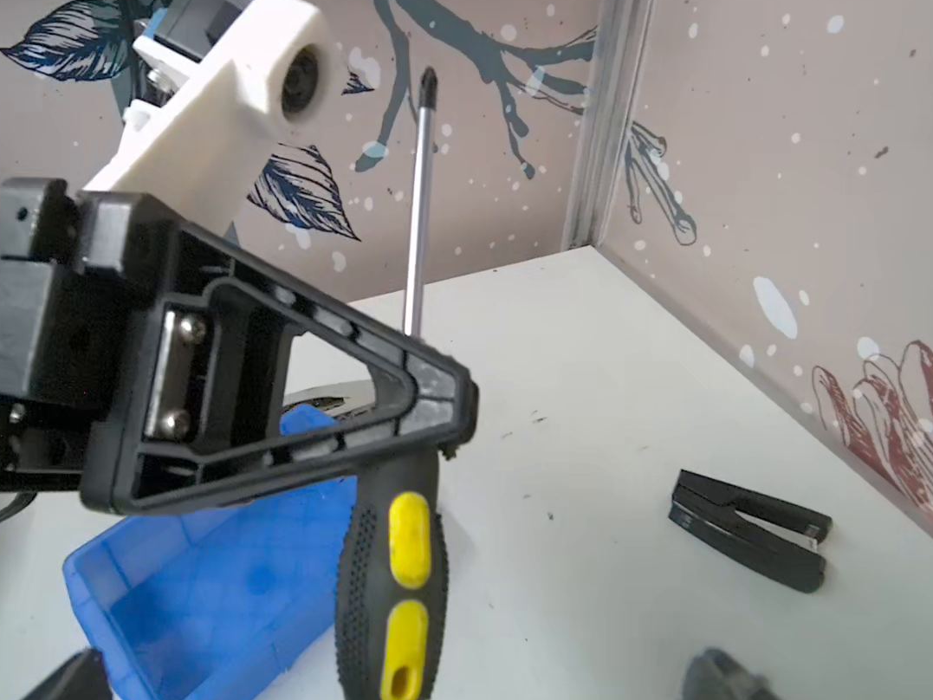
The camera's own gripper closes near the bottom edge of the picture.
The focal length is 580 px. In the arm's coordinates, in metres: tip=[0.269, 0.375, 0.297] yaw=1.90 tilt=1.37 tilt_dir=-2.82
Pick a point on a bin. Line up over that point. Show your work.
Bin: pixel (200, 600)
Where the gripper would land: below the picture
Offset right in the picture ≈ -0.129 m
Offset up in the picture ≈ 0.176 m
Picture right, in the arm's axes = (cos(yaw), sin(yaw)) = (cos(1.90), sin(1.90)) = (-0.323, 0.946)
Picture up, in the arm's axes = (-sin(yaw), cos(yaw)) = (-0.946, -0.323)
Move = offset right × picture right + offset up × picture up = -0.129 × (-0.323, 0.946) + 0.176 × (-0.946, -0.323) = (-0.125, -0.179) m
Goal = tip + move = (0.269, 0.375) + (-0.125, -0.179) = (0.144, 0.196) m
Distance to move = √((-0.125)² + (-0.179)²) = 0.218 m
Lined up already (within 0.02 m)? 0.218 ≥ 0.02, so no
